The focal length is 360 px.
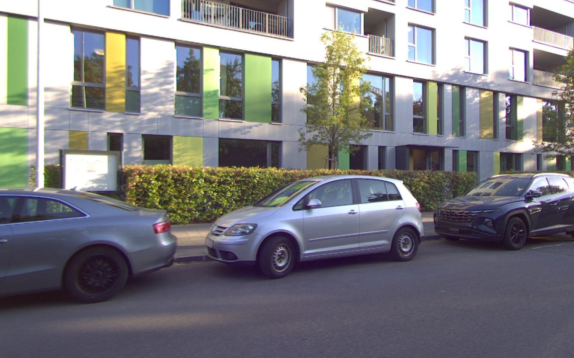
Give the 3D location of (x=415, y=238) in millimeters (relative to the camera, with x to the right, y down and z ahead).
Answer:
(2426, 1086, 6746)

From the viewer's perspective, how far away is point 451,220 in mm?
7991

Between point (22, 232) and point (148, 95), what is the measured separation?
11139 millimetres

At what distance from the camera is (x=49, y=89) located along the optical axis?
43.1 feet

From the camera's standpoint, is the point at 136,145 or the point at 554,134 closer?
the point at 136,145

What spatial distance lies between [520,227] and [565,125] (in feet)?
63.2

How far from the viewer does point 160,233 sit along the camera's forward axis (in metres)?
5.01

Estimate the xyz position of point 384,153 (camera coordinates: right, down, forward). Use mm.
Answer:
(5241, -1320, 19065)

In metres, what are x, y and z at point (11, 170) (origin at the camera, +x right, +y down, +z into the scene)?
(-9.38, -0.27, 12.79)

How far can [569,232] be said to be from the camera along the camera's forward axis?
8.71 m

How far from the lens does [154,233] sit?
16.1 ft

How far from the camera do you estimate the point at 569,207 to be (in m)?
8.43

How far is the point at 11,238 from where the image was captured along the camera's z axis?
4.19 meters

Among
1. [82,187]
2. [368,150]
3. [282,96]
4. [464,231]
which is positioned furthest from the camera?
[368,150]

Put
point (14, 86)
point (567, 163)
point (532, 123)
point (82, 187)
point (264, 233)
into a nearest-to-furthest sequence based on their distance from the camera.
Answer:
point (264, 233), point (82, 187), point (14, 86), point (567, 163), point (532, 123)

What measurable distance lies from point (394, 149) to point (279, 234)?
14.7 metres

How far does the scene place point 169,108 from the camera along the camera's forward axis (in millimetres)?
14743

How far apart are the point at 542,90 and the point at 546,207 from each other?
21.1 meters

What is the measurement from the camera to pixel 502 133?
74.8 feet

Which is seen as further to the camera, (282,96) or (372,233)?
(282,96)

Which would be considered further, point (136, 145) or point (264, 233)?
point (136, 145)

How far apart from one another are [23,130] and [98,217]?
428 inches

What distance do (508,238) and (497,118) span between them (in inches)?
718
